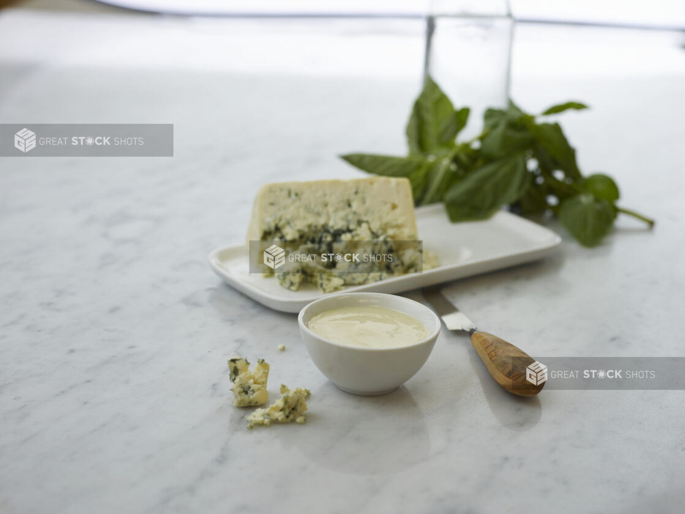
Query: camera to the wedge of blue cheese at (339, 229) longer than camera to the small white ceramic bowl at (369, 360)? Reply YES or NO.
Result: YES.
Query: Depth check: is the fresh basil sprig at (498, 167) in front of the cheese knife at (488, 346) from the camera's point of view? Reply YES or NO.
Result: NO.
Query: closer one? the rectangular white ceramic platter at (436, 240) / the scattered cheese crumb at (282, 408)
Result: scattered cheese crumb
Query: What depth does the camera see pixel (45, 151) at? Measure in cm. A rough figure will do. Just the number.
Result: 89
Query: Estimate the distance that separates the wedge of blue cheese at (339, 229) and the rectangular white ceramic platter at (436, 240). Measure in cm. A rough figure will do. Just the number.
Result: 10
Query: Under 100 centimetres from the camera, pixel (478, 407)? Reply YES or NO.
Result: YES.
